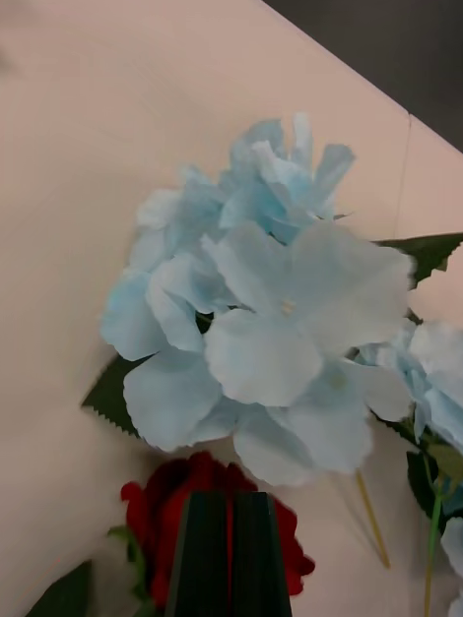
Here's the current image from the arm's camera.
Q: Camera distance of the surface at (415, 133)?
Options: 32.6 centimetres | 69.5 centimetres
A: 32.6 centimetres
Q: Camera distance of the surface at (69, 159)?
Options: 11.8 centimetres | 19.7 centimetres
A: 19.7 centimetres
Q: Camera distance of the surface at (33, 150)?
Options: 19.0 centimetres | 10.6 centimetres
A: 19.0 centimetres
Q: Camera distance of the surface at (348, 202)?
Options: 28.2 centimetres | 14.5 centimetres | 106.0 centimetres | 54.6 centimetres
A: 28.2 centimetres
Q: Camera distance of the surface at (334, 93)?
Options: 28.8 centimetres | 3.4 centimetres | 14.2 centimetres | 7.0 centimetres
A: 28.8 centimetres
Q: Camera distance of the surface at (24, 11)?
Options: 34.8 centimetres | 19.5 centimetres
A: 19.5 centimetres
